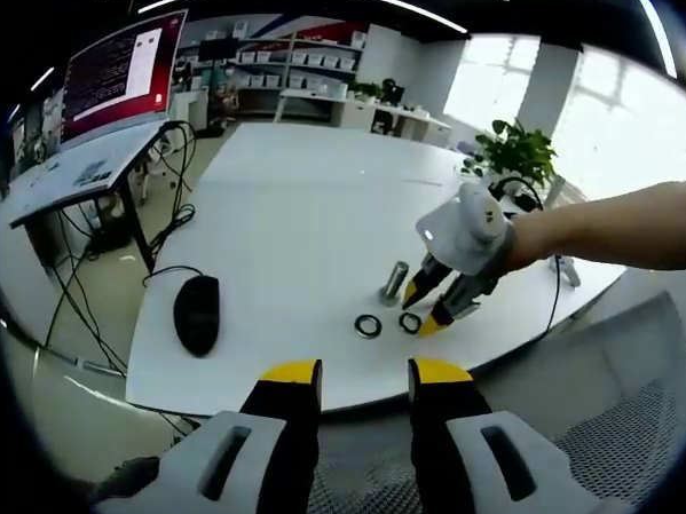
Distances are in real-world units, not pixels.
### Measure how far pixel (531, 404) and pixel (489, 80) are from each other.
4.18 metres.

### i need the depth for pixel (531, 404)
0.23 metres.

### Pixel (159, 165) is it farther from camera than pixel (370, 356)?
Yep.

### Work out which of pixel (343, 400) and pixel (489, 80) is closer to the camera.
Pixel (343, 400).

### Is pixel (481, 110) in excess of 1 metre from the lens?
Yep.

### How far away from the viewer does pixel (160, 222) sit?
1.54 metres.

